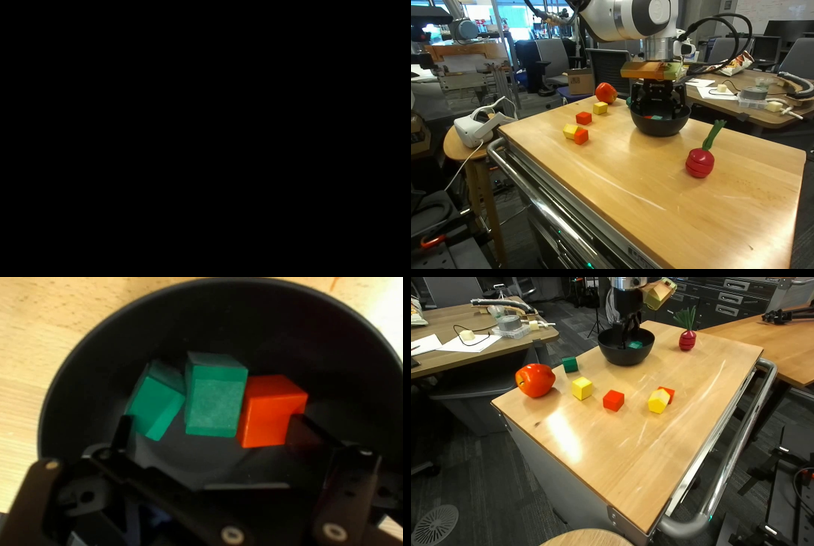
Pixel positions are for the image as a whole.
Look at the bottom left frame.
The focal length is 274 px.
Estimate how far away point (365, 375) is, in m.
0.131
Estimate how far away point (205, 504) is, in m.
0.075
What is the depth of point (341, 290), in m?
0.158
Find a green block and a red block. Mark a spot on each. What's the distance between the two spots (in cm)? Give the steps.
Green block: at (156, 404), depth ≈ 14.6 cm
Red block: at (268, 416), depth ≈ 15.2 cm
Offset across the image ≈ 6.2 cm
Depth offset = 15.2 − 14.6 = 0.6 cm
Distance = √(offset across the image² + depth offset²) = √(6.2² + 0.6²) = 6.2 cm
